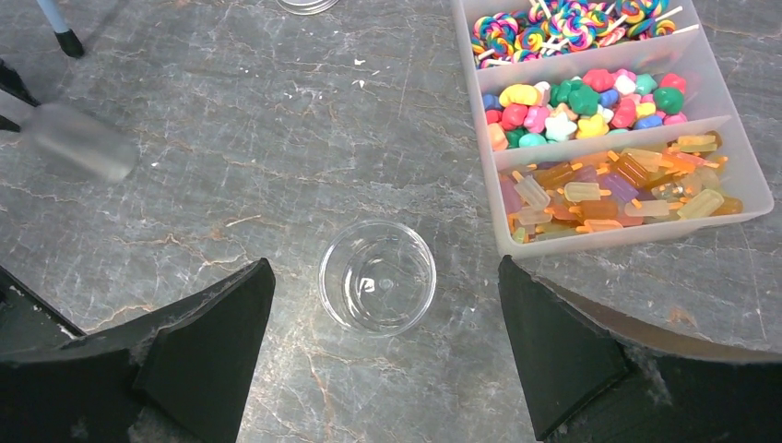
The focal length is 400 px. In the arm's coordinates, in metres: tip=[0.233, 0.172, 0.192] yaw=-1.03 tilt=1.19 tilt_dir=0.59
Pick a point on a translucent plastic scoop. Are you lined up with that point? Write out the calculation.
Translucent plastic scoop: pixel (77, 143)
Where the gripper would land if lowered vertically: (417, 310)
Gap right in the image ≈ -0.353 m
Gap up in the image ≈ 0.176 m
Image right, in the arm's axes = (cos(yaw), sin(yaw)) = (cos(-1.03), sin(-1.03)) = (0.515, -0.857)
Image up, in the arm's axes = (-sin(yaw), cos(yaw)) = (0.857, 0.515)
Move = gap right × image right + gap up × image up = -0.353 × (0.515, -0.857) + 0.176 × (0.857, 0.515) = (-0.031, 0.393) m
Goal = tip + move = (0.233, 0.172) + (-0.031, 0.393) = (0.202, 0.565) m
Length of the move = √((-0.031)² + 0.393²) = 0.394 m
Lined up (within 0.02 m)? 0.394 ≥ 0.02, so no
